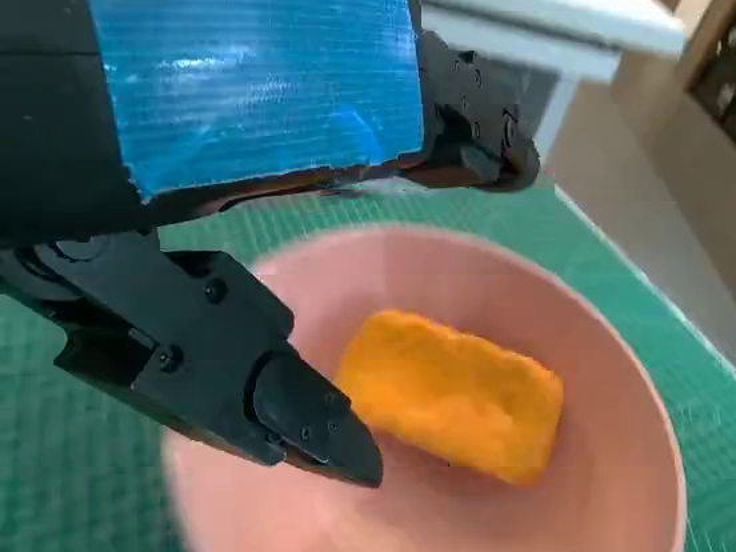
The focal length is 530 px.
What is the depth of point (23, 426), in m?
0.25
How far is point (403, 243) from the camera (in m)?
0.29
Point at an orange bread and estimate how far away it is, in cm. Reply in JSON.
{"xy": [455, 395], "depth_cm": 26.3}
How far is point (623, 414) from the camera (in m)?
0.24
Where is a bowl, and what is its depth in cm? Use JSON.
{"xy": [608, 492], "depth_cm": 22.7}
